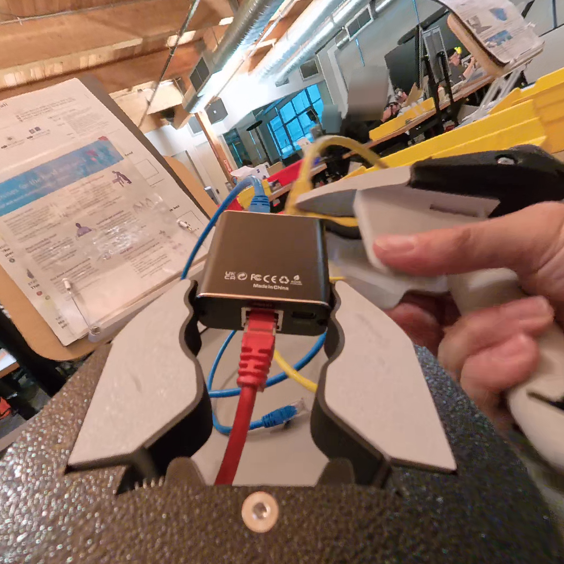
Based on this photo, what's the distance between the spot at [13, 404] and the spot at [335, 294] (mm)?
Straight line: 1808 mm.
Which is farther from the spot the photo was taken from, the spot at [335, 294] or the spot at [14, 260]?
The spot at [14, 260] is deeper.
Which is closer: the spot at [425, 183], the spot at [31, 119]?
I'd say the spot at [425, 183].
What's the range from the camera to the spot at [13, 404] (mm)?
Roughly 1259 mm.
